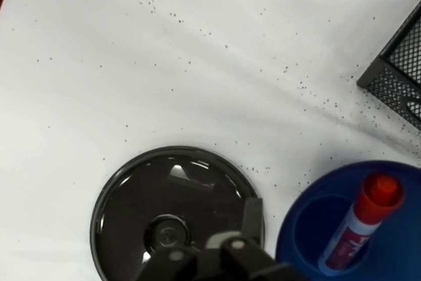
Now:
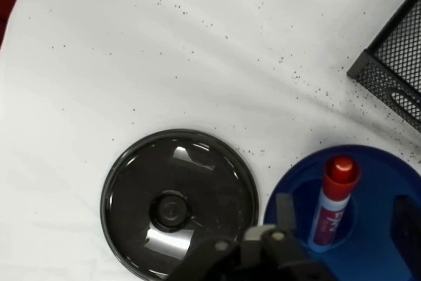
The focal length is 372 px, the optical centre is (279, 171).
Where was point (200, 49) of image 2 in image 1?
[198, 59]
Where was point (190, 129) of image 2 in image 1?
[188, 146]
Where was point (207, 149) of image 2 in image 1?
[206, 167]
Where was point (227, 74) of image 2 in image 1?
[227, 86]
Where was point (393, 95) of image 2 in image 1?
[409, 104]
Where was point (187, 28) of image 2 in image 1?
[184, 38]
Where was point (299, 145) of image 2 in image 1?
[307, 161]
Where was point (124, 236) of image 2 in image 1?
[115, 264]
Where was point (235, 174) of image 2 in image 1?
[238, 193]
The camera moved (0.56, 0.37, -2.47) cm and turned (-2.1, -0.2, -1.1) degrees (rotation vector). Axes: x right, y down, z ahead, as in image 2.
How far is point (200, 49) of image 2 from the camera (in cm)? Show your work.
Match in image 1: (198, 59)
Lens distortion: small
Without the rotation = (198, 59) rotated by (2.1, 0.2, 1.1) degrees = (201, 42)
Disparity in y = 42 - 49 = -7 px, too small to triangulate
Estimated depth ≈ 28.9 cm
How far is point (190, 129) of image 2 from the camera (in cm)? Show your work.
Match in image 1: (188, 146)
Lens distortion: small
Without the rotation = (188, 146) rotated by (2.1, 0.2, 1.1) degrees = (190, 131)
Disparity in y = 131 - 129 = 2 px, too small to triangulate
Estimated depth ≈ 28.9 cm
